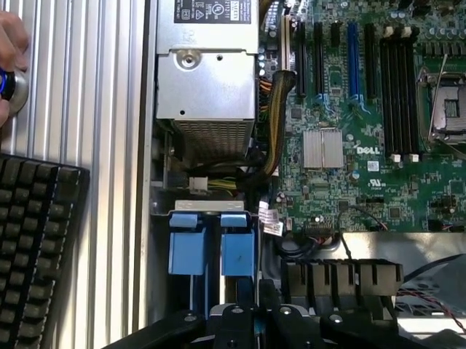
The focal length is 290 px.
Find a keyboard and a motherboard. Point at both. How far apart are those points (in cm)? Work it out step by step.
Keyboard: at (36, 247), depth ≈ 30.2 cm
Motherboard: at (364, 145), depth ≈ 32.5 cm
Offset in the image plane ≈ 37.6 cm
Depth offset = 32.5 - 30.2 = 2.3 cm
Straight-line distance = sqrt(offset in the image plane^2 + depth offset^2) = sqrt(37.6^2 + 2.3^2) = 37.7 cm
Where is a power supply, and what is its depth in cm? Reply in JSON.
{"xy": [207, 87], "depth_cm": 18.1}
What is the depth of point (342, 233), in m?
0.317
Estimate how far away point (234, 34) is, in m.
0.183
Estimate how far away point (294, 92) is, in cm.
33.0
